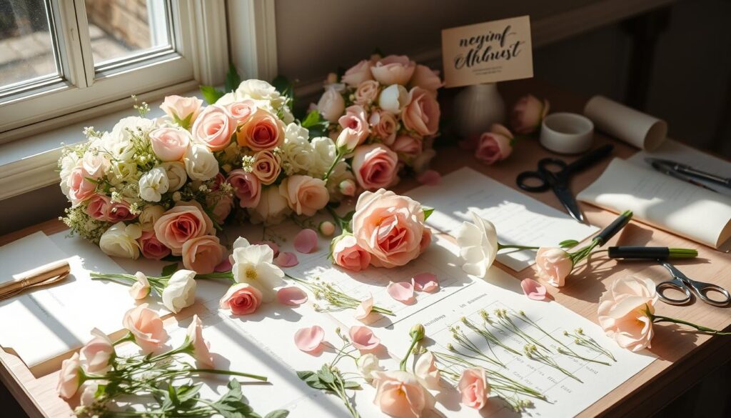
width of the rolled paper roll near [627, 123] in scene:
4 cm.
the pink rose bloom near [389, 228] width, estimated:
9 cm.
the scissors near [560, 177] camera range:
151 cm.
width (the scissors near [560, 177]):
9 cm.
